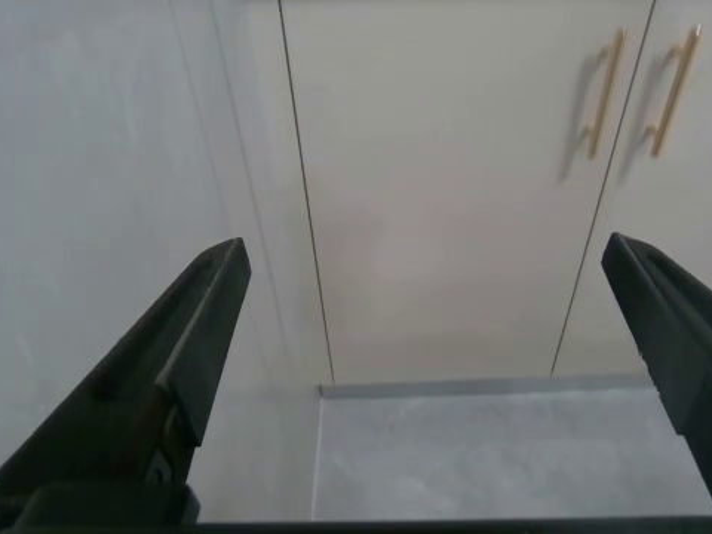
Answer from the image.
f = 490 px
The depth of the surface at column 307, row 43 is 50cm.
The real-world distance between the surface at column 497, row 155 and the double cabinet doors seen at column 632, row 97 is approximately 17cm.
Taking depth into account, the surface at column 307, row 43 and the surface at column 347, row 58 are 4cm apart.
The camera sees the surface at column 497, row 155 at a depth of 59cm.
The double cabinet doors seen at column 632, row 97 sits 54cm from the camera.
